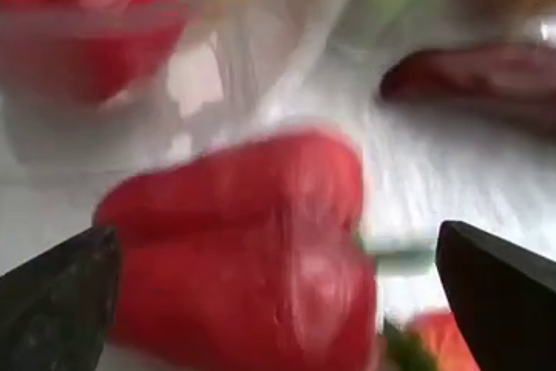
1. After turning the image 90 degrees counterclockwise, is the red pepper at (x=250, y=265) below or above the strawberry at (x=436, y=367)?
A) below
B) above
A)
2. If the image is turned a quarter turn clockwise, does the strawberry at (x=436, y=367) end up lower or higher than the red pepper at (x=250, y=265)?
A) lower
B) higher
A)
